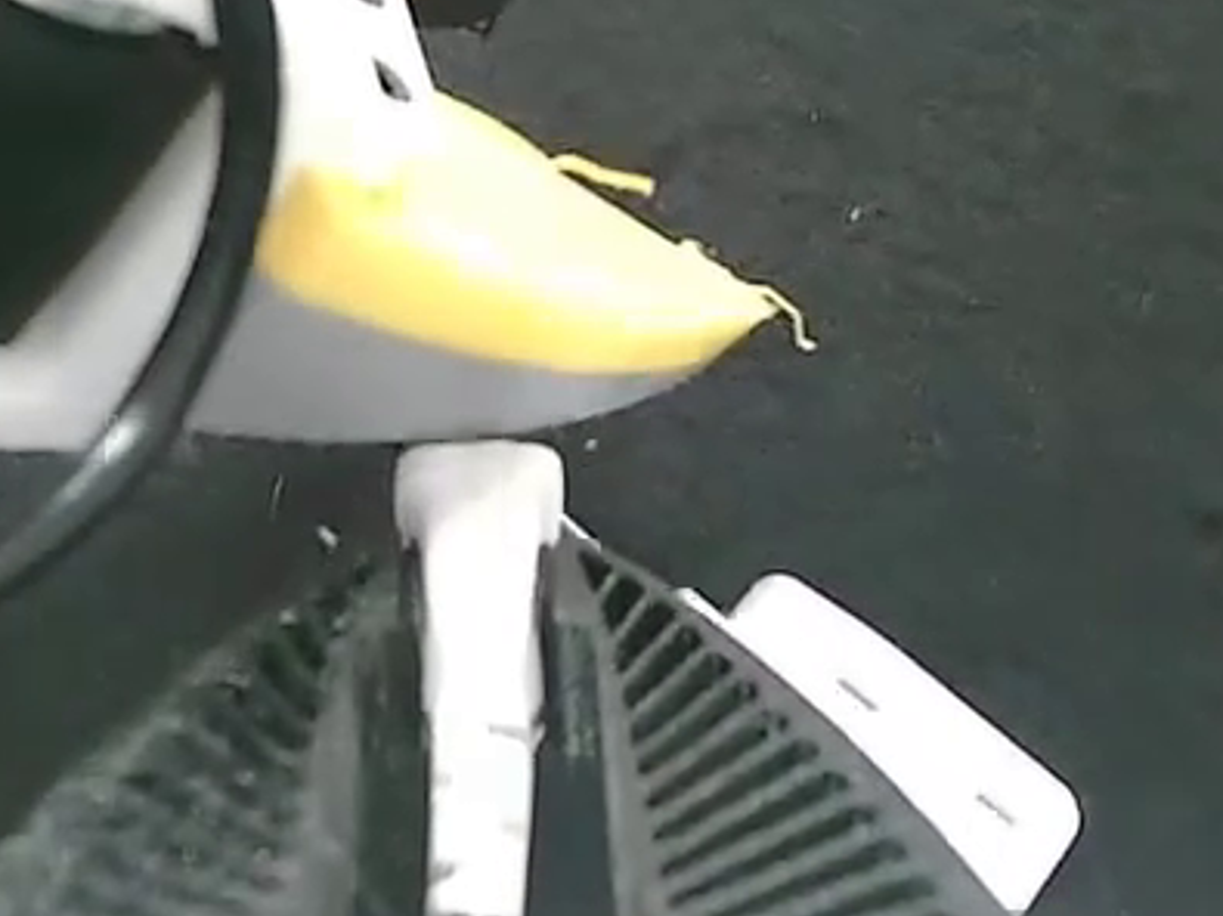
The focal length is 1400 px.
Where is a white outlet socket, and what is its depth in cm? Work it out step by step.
Location: (911, 747)
Endpoints: (758, 581), (1058, 867)
Apparent size = sqrt((1058 - 758)^2 + (867 - 581)^2) = 414 px
Real size: about 5.0 cm
Distance from the camera = focal length * real size / apparent size = 1400 * 5.0 / 414 = 16.9 cm
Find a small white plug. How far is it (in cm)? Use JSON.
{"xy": [478, 741], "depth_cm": 11.8}
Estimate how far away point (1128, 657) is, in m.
0.20
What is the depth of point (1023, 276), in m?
0.23
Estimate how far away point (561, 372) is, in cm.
11.4
